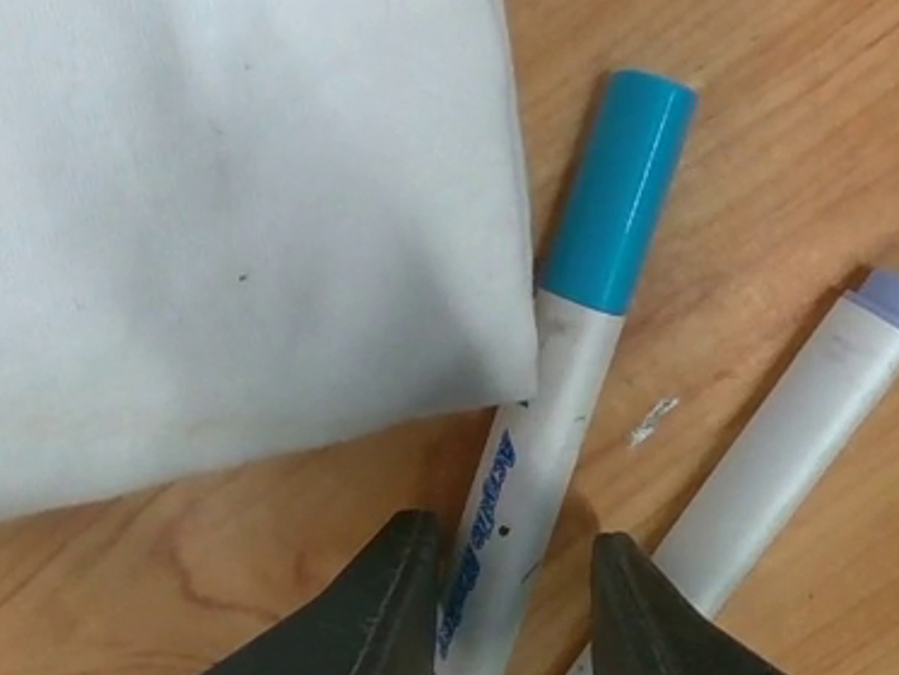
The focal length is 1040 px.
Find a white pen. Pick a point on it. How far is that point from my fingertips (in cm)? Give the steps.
Where the fingertips would meet: pixel (519, 545), depth ≈ 14.9 cm
White pen: pixel (644, 109), depth ≈ 13.4 cm
Forward = object depth − fingertip depth = 13.4 − 14.9 = -1.5 cm
Right of the fingertips ≈ 1.6 cm
Down from the fingertips ≈ -5.8 cm
Straight-line distance = √(forward² + right² + down²) = √((-1.5)² + 1.6² + (-5.8)²) = 6.2 cm
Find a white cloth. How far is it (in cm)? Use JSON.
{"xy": [6, 189], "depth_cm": 10.9}
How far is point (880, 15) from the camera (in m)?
0.141
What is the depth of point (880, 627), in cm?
16.4
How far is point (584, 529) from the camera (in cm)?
15.4
